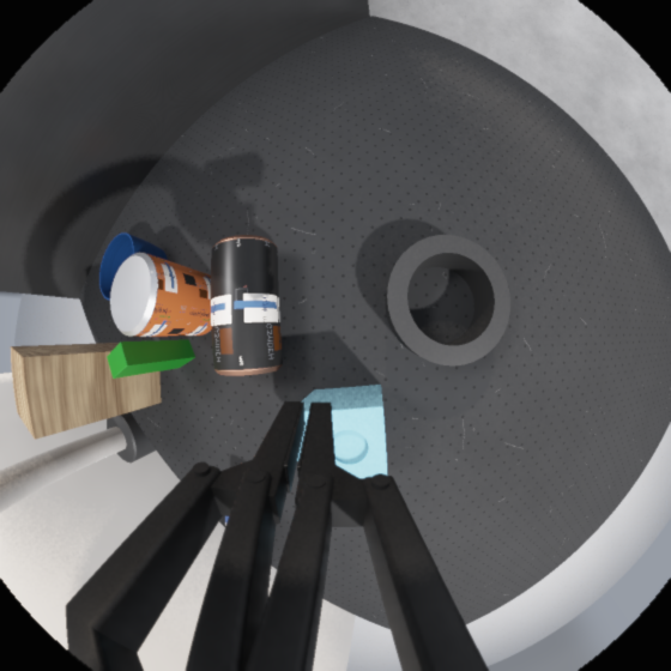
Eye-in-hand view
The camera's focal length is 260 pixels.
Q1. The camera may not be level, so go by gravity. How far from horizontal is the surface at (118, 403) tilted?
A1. 90 deg

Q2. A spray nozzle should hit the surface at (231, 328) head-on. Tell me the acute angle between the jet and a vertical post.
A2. 7 deg

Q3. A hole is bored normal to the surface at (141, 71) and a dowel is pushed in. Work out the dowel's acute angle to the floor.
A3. 0 deg

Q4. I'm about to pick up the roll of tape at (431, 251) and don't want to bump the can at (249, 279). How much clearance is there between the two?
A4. 0.10 meters

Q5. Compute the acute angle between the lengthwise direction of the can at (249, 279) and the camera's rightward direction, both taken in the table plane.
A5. 86 deg

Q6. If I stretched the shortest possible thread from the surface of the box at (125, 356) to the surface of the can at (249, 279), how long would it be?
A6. 0.06 meters

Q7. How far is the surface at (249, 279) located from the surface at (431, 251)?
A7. 0.15 meters

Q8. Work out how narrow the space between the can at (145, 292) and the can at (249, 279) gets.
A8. 0.01 meters

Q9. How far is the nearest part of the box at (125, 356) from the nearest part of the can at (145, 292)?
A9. 0.01 meters

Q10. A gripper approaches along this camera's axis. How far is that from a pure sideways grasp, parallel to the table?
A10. 81 deg

